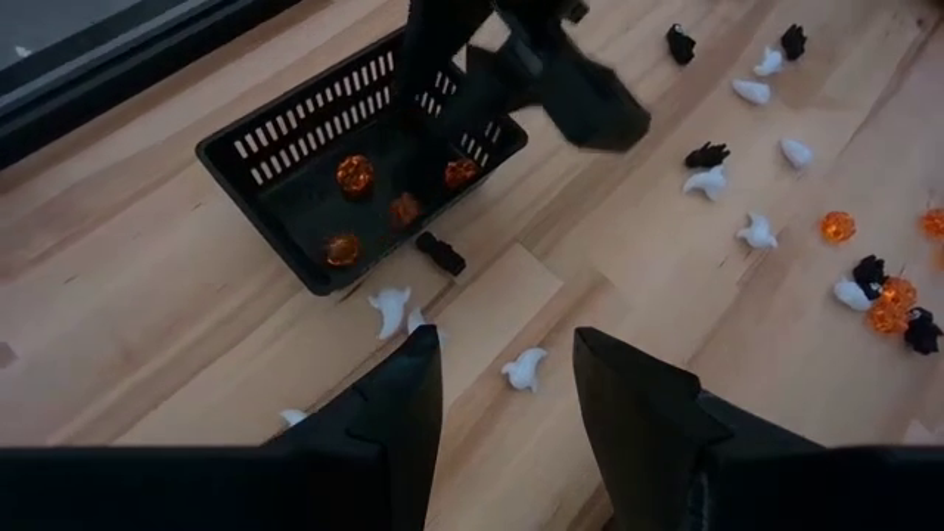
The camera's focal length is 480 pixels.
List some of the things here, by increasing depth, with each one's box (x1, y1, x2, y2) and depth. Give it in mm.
- white ghost figurine: [502, 348, 547, 392]; 284 mm
- white ghost figurine: [369, 288, 412, 341]; 290 mm
- orange pumpkin figurine: [326, 235, 361, 267]; 298 mm
- small black figurine: [416, 232, 466, 276]; 302 mm
- black plastic basket: [196, 28, 527, 295]; 302 mm
- orange pumpkin figurine: [336, 155, 375, 199]; 309 mm
- orange pumpkin figurine: [881, 277, 917, 311]; 341 mm
- white ghost figurine: [736, 214, 777, 249]; 345 mm
- small black figurine: [853, 255, 889, 301]; 345 mm
- white ghost figurine: [683, 165, 727, 201]; 354 mm
- orange pumpkin figurine: [820, 211, 857, 245]; 362 mm
- small black figurine: [684, 142, 730, 170]; 362 mm
- white ghost figurine: [780, 139, 813, 170]; 380 mm
- white ghost figurine: [732, 80, 771, 106]; 398 mm
- small black figurine: [665, 24, 696, 66]; 402 mm
- white ghost figurine: [754, 47, 783, 77]; 410 mm
- small black figurine: [780, 24, 807, 62]; 423 mm

